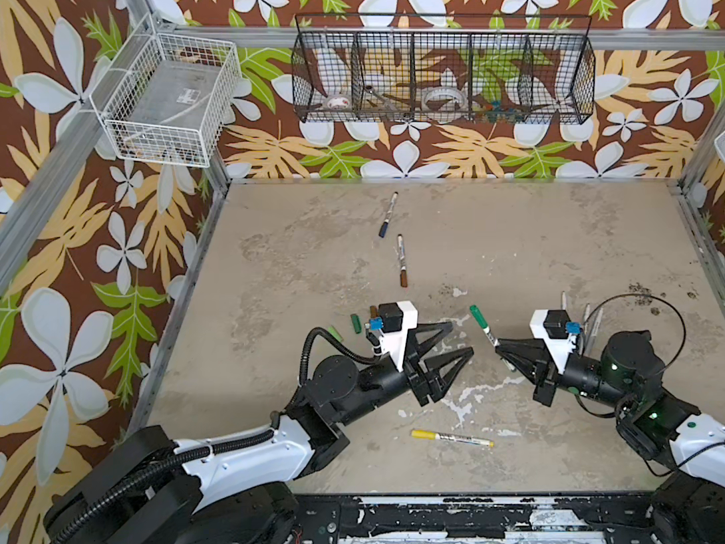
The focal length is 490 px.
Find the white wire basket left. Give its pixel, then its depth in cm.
(166, 97), 87.2 cm
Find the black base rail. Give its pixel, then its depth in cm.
(386, 525), 76.3 cm
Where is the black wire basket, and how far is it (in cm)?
(357, 67), 97.6 cm
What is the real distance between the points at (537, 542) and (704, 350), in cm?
48.4
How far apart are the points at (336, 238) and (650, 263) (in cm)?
70.3
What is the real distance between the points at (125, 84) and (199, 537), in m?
0.696
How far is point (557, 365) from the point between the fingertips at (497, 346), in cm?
10.7
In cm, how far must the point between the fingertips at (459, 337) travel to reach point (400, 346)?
11.0
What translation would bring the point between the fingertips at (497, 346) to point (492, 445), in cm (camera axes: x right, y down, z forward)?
0.2, 18.7, 7.6
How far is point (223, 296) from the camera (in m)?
1.023
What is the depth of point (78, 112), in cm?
74.5
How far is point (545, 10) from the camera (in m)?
0.924
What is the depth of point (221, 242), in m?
1.123
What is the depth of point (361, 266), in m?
1.072
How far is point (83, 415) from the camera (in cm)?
75.8
